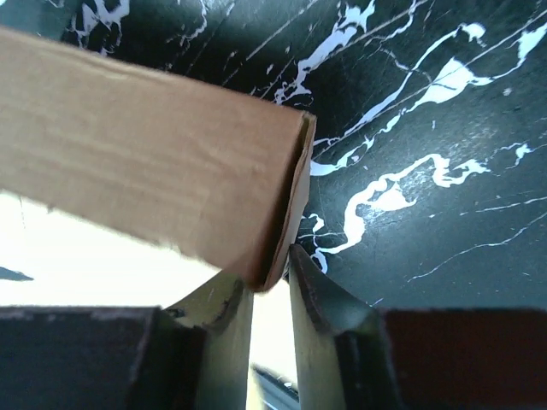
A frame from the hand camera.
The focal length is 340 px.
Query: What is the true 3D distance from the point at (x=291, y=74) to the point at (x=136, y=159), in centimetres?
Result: About 9.0 centimetres.
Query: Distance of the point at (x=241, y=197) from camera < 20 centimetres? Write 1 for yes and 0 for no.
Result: 1
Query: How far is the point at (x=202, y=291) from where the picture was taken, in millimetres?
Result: About 90 millimetres.
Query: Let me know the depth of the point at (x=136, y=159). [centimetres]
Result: About 9.4 centimetres.
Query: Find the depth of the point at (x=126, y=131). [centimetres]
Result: About 9.6 centimetres.
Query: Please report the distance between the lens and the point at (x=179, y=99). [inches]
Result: About 3.8 inches.
